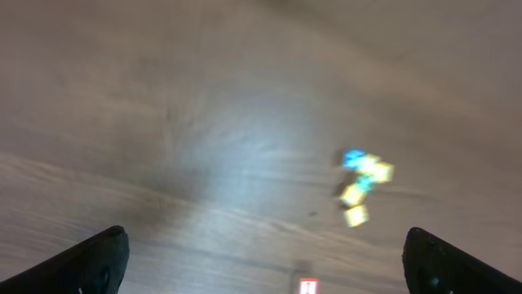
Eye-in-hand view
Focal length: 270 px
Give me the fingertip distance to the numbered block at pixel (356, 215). 40.6 centimeters.
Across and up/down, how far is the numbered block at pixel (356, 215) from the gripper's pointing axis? Right 16.2 centimeters; down 23.3 centimeters.
